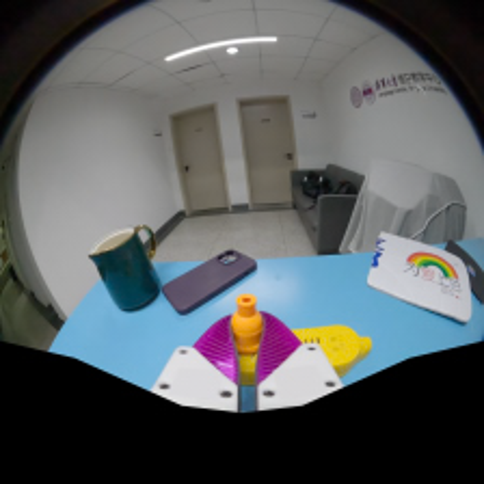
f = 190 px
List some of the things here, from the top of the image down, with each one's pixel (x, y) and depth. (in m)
beige door: [266, 126], 2.881 m
beige door: [197, 145], 3.158 m
black bag: [314, 184], 2.271 m
black bag: [344, 186], 1.785 m
gray sofa: [325, 223], 1.481 m
green ceramic mug: [128, 275], 0.243 m
purple smartphone: [197, 286], 0.297 m
yellow plastic toy: [344, 348], 0.143 m
yellow plastic toy: [247, 361], 0.148 m

